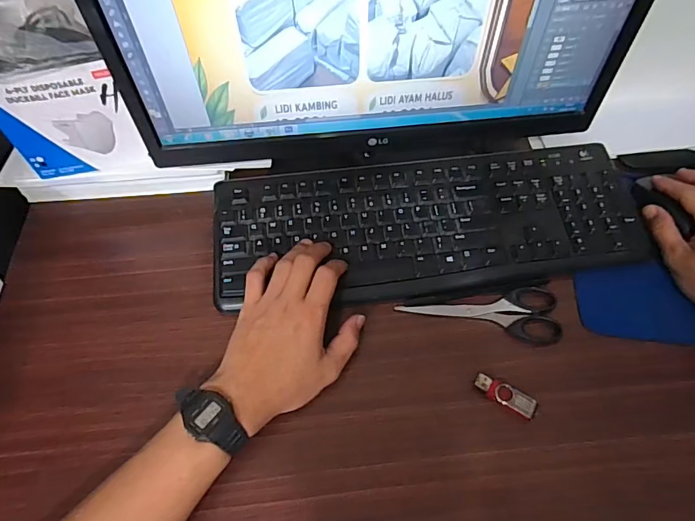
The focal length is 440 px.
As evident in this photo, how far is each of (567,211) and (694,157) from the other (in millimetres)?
214

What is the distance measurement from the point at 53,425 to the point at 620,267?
1.821 feet

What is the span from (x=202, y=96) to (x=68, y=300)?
0.25m

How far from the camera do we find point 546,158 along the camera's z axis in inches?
19.62

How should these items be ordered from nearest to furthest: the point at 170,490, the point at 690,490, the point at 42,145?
the point at 170,490 < the point at 690,490 < the point at 42,145

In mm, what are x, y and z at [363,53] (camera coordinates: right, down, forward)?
(14, -171, 367)

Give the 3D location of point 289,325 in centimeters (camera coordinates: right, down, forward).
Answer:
(-4.8, 5.4, 36.9)

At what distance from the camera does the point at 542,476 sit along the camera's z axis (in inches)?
14.15

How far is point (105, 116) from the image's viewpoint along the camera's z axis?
42.0 cm

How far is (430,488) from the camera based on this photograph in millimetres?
352

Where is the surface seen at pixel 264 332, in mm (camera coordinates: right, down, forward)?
(-69, 60, 369)

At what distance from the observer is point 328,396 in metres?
0.39

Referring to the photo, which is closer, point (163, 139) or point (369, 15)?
point (369, 15)

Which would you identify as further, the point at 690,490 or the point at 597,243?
the point at 597,243

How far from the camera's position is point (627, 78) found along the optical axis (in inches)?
26.63

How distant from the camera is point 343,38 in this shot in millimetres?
355

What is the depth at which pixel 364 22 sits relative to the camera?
1.135ft

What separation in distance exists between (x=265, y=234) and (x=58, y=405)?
0.24 metres

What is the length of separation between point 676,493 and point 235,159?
496mm

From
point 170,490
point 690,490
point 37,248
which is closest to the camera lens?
point 170,490

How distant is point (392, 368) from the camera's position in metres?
0.40

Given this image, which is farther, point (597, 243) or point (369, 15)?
point (597, 243)

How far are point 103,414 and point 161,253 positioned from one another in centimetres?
18.1
